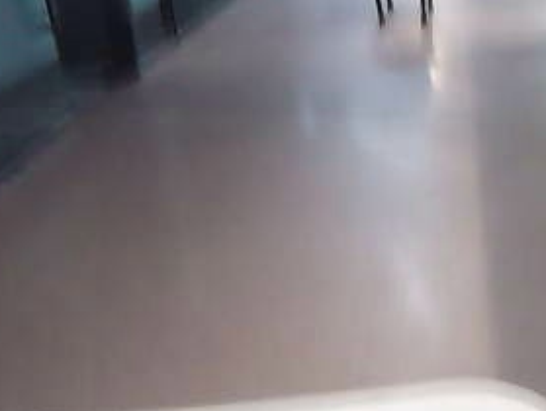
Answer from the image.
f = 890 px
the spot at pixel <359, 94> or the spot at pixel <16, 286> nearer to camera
The spot at pixel <16, 286>.
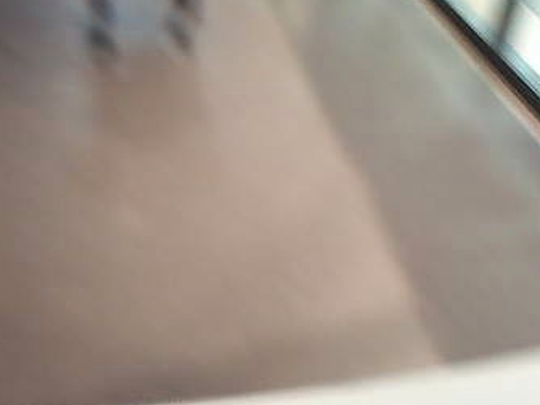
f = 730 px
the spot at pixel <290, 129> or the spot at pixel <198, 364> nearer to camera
The spot at pixel <198, 364>.
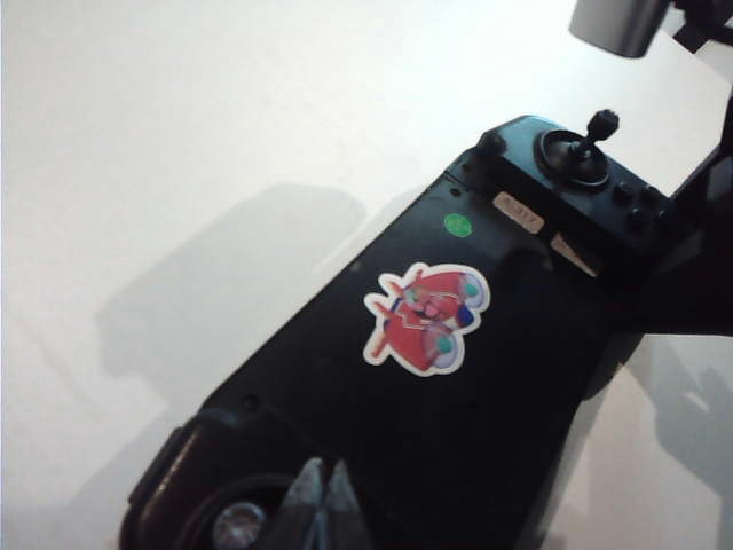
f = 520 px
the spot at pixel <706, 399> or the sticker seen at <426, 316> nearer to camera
The sticker seen at <426, 316>.
